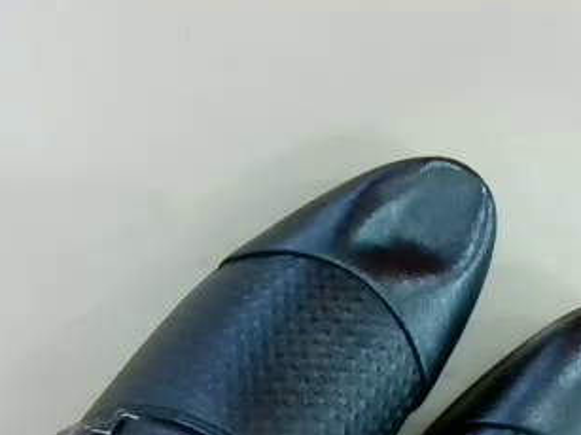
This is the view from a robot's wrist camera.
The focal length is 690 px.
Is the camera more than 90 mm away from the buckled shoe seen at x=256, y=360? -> Yes
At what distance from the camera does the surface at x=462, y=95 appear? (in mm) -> 287 mm
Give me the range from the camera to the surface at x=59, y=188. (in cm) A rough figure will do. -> 27 cm
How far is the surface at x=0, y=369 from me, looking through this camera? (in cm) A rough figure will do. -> 25 cm
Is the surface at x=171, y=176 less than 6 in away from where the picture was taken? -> No
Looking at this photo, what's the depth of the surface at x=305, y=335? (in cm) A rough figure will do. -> 20 cm
